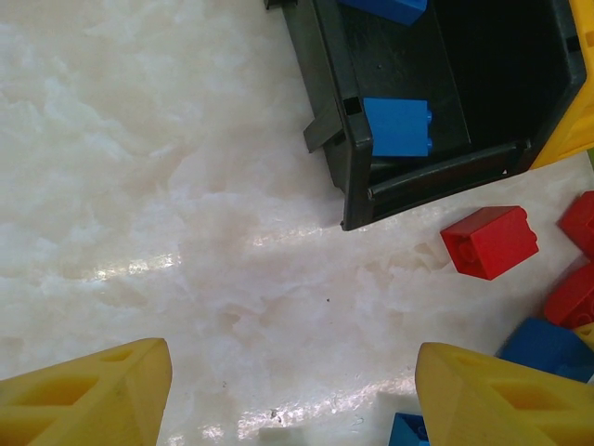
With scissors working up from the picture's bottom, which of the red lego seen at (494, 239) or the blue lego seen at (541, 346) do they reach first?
The blue lego
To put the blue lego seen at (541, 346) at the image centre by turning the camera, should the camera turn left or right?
Right
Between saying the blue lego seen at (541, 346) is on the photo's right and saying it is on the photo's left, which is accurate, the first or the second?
The first
